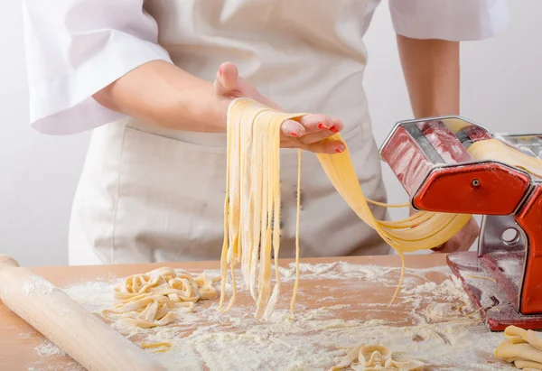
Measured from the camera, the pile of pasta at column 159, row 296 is 147.1 centimeters away.
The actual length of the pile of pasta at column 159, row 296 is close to 16.0 centimeters.
